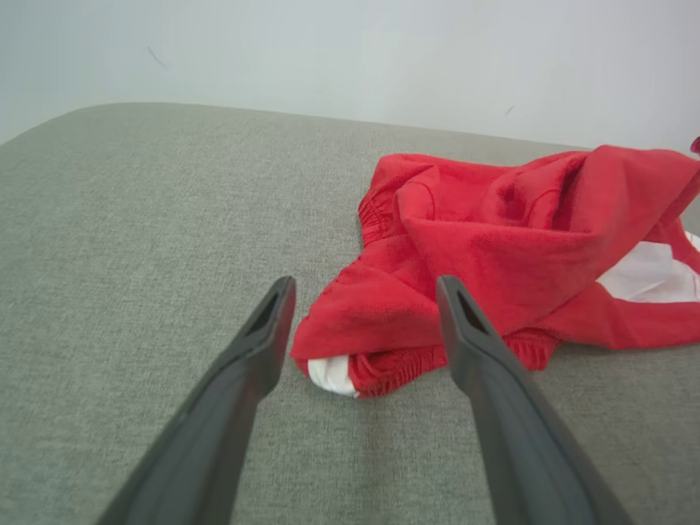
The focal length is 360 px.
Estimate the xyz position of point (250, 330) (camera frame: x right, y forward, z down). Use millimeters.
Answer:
(-24, 85, 16)

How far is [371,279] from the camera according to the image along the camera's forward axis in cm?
14.5

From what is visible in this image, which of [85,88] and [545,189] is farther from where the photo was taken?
[85,88]

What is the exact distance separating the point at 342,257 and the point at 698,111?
2.529 ft

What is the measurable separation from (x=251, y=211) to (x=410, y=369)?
0.486 feet

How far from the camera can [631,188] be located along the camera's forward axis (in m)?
0.18

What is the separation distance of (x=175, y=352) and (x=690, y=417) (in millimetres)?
243

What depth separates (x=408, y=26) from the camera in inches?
20.50

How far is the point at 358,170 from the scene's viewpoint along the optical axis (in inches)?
11.51

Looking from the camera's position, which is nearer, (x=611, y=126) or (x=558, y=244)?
(x=558, y=244)

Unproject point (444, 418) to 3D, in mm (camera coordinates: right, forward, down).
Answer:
(40, 146, 67)

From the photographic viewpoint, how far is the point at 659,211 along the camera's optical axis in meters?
0.18

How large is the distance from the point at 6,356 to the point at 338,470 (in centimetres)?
15.4

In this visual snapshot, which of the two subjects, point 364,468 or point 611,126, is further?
point 611,126

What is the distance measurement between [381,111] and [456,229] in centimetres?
50.0

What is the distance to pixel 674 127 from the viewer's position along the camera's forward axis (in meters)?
0.60

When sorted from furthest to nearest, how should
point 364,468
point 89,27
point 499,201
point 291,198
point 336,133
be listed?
point 89,27, point 336,133, point 291,198, point 499,201, point 364,468

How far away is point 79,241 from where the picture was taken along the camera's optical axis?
0.20 meters

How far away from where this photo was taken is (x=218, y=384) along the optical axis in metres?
0.07

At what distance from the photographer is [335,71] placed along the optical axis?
1.819ft

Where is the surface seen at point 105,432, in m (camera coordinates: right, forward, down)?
(-0.096, 0.135, 0.067)

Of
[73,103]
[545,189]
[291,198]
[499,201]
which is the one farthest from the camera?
[73,103]
